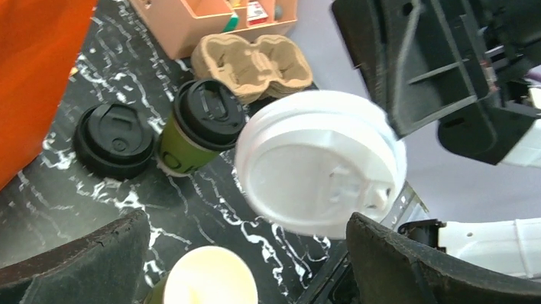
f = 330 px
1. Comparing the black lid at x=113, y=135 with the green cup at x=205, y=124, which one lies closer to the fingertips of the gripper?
green cup
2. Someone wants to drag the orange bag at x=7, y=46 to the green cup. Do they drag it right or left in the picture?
right
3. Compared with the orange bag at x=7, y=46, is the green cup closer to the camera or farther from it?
farther
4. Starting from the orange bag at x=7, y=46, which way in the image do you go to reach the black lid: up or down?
down
